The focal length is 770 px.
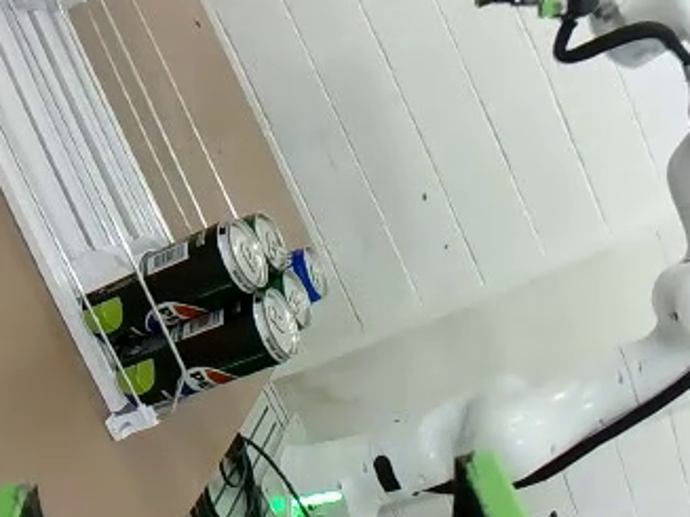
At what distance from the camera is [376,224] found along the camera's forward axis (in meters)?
2.179

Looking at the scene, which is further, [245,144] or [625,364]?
[245,144]

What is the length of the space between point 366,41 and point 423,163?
37.0 cm

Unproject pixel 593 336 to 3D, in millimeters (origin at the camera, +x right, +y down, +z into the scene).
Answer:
(748, 233, 2209)

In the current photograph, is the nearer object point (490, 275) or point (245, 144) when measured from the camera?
point (245, 144)

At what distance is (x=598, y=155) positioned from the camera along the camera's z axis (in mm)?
2032

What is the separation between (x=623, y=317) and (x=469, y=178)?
0.632m

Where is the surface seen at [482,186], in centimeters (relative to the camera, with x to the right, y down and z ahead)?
(38.3, -19.8, 210.2)

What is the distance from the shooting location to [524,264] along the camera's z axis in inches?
85.17

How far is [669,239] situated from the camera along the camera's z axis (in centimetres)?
208.0

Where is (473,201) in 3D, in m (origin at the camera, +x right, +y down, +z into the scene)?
(0.361, -0.158, 2.121)

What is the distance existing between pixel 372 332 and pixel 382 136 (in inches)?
23.42

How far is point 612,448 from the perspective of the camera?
7.927 ft

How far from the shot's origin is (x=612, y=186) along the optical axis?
2.054m

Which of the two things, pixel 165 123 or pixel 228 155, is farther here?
pixel 228 155

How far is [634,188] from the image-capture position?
6.724 feet

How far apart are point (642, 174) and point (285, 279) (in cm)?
169.7

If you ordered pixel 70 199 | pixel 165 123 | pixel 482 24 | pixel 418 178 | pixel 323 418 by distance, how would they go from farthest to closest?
pixel 323 418
pixel 418 178
pixel 482 24
pixel 165 123
pixel 70 199

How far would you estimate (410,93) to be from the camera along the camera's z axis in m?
2.042

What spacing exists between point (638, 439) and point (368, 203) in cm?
121.7

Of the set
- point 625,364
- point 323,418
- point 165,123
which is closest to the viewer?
point 165,123

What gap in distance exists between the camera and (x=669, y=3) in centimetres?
89.9

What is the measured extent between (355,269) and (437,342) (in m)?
0.335
